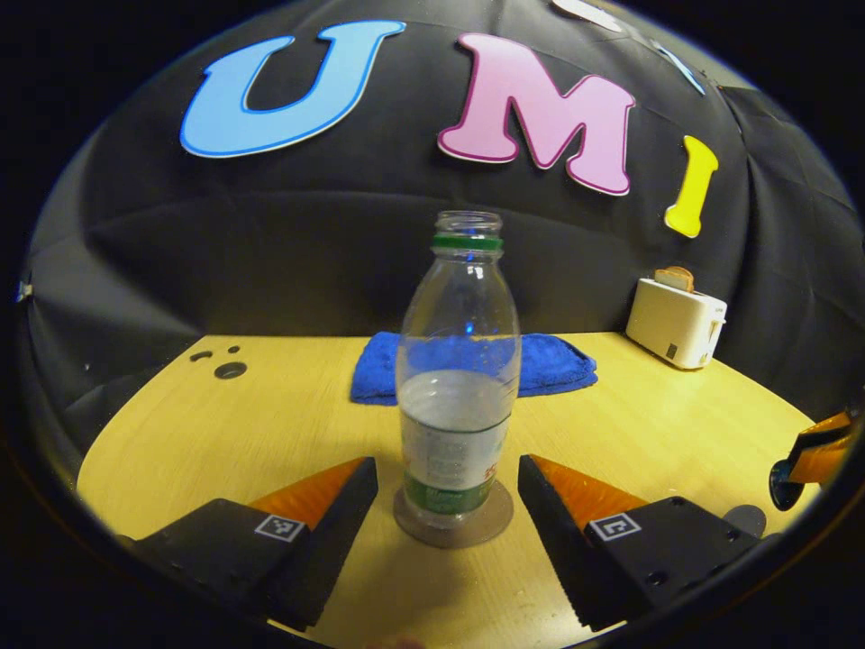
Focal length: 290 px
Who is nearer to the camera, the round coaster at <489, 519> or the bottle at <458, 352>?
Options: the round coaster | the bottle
the bottle

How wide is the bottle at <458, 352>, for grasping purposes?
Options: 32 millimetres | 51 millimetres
51 millimetres

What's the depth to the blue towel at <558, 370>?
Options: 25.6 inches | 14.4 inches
14.4 inches

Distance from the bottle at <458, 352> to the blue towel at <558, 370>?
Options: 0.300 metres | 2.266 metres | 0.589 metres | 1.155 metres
0.300 metres

